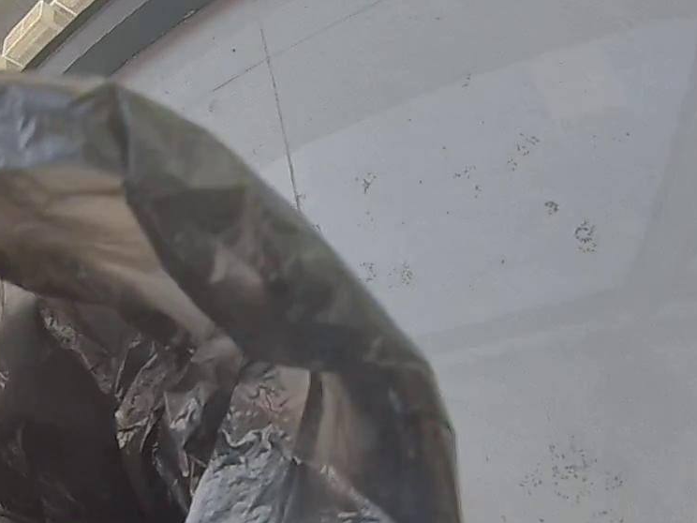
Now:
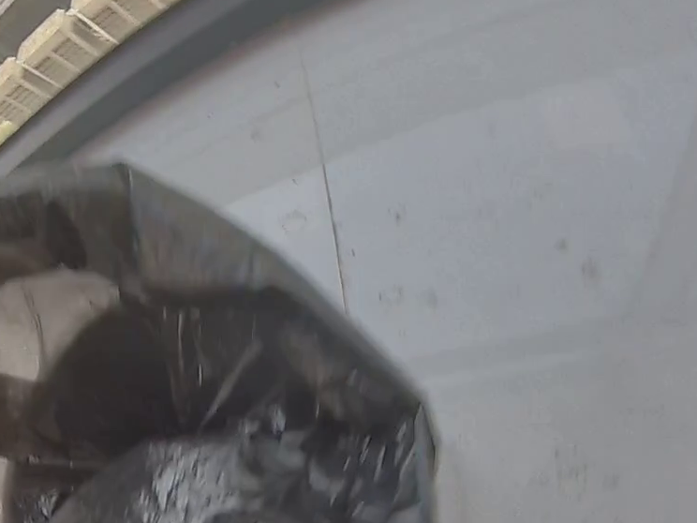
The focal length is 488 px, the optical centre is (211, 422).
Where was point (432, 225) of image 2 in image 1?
[405, 191]
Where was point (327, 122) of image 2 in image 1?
[289, 85]
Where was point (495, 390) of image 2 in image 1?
[481, 375]
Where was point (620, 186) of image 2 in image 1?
[617, 138]
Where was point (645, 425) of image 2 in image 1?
[655, 412]
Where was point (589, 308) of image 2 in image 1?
[587, 278]
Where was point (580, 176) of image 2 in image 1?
[571, 128]
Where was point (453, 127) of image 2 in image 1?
[426, 82]
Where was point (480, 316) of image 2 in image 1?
[461, 291]
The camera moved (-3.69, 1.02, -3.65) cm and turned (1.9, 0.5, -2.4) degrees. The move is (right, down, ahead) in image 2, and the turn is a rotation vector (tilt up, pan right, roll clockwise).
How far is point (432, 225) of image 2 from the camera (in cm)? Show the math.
In image 1: (405, 191)
Lens distortion: too large to triangulate
Depth ≈ 37.2 cm
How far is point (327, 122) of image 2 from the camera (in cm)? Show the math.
In image 1: (289, 85)
Lens distortion: too large to triangulate
Depth ≈ 44.2 cm
